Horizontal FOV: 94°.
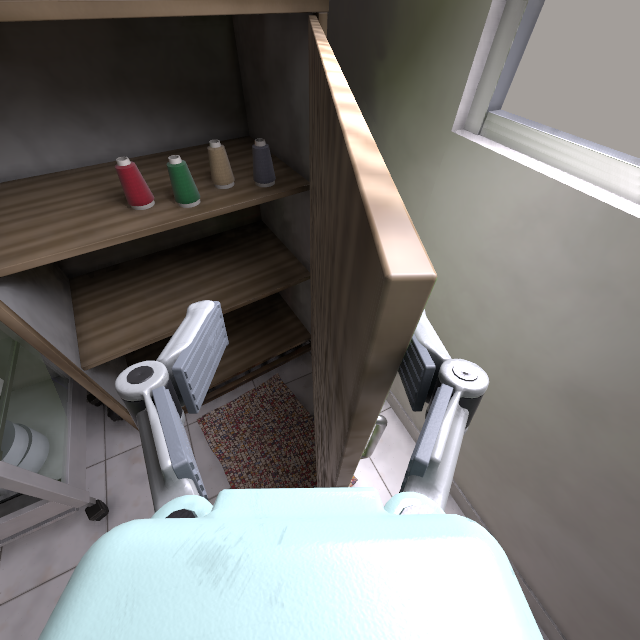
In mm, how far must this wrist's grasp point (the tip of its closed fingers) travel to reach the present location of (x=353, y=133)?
111

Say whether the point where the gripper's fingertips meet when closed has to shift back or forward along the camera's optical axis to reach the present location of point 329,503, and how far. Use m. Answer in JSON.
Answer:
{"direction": "back", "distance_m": 0.080}

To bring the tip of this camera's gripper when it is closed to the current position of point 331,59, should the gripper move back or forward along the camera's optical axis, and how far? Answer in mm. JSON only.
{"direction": "forward", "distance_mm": 157}

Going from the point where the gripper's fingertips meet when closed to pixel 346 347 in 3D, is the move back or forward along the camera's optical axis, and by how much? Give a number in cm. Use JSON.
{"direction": "forward", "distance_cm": 3.7}

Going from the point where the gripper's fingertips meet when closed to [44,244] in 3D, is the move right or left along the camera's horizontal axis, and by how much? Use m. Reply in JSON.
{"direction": "left", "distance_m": 0.605}

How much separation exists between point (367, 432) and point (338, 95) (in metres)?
0.230

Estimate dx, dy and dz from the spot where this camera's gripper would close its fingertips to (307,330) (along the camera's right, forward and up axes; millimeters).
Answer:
(-56, 1316, -47)

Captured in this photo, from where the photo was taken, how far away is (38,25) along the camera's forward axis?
0.700 m

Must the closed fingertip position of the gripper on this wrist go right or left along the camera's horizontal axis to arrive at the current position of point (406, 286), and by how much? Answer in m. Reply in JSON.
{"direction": "right", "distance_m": 0.032}

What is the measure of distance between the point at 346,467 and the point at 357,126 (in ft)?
0.795

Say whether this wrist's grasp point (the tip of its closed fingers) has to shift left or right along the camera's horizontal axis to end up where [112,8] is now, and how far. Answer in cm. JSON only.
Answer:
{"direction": "left", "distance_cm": 30.5}

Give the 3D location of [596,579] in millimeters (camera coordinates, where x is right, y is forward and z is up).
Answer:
(592, 633, -556)

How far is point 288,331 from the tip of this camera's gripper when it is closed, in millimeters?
1319

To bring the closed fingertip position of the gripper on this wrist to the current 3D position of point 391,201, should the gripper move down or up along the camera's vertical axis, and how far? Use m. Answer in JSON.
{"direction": "up", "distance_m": 0.050}

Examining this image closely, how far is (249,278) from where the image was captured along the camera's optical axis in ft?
3.649

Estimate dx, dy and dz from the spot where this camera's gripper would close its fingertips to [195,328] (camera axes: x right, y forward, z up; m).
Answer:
(-0.043, -0.021, 0.001)

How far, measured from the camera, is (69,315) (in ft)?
3.105

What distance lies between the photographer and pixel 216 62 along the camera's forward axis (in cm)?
91.9

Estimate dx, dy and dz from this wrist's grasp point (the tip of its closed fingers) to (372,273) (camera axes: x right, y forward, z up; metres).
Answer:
(0.024, -0.034, 0.021)

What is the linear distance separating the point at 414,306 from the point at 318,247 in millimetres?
379
